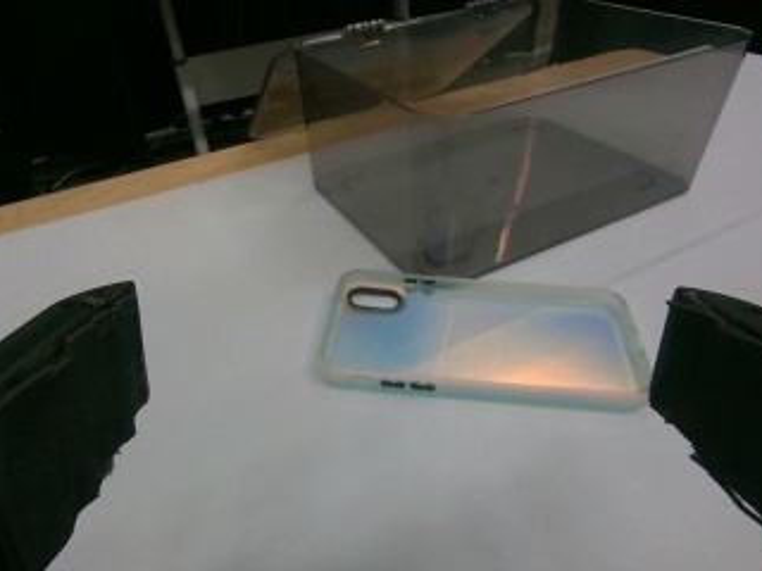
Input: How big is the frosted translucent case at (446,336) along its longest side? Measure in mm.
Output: about 153 mm
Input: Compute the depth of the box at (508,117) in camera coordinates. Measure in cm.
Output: about 23.4 cm
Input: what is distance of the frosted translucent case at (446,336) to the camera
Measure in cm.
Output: about 25.8 cm
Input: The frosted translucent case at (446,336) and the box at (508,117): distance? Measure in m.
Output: about 0.107 m
